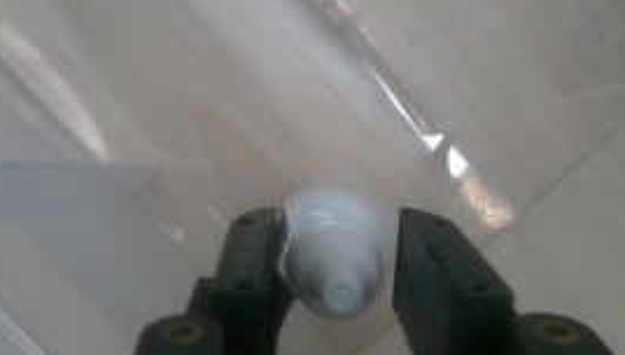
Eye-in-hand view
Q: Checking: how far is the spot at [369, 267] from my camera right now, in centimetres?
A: 9.2 cm
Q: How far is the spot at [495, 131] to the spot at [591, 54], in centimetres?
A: 4.0 cm
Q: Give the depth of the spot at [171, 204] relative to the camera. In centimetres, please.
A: 17.0 cm
